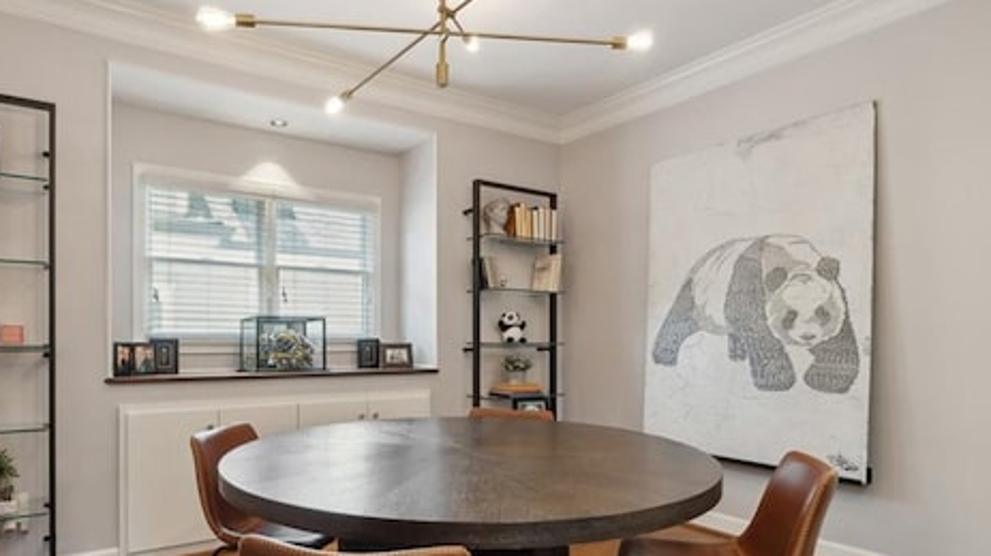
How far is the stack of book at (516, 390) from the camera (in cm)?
430.1
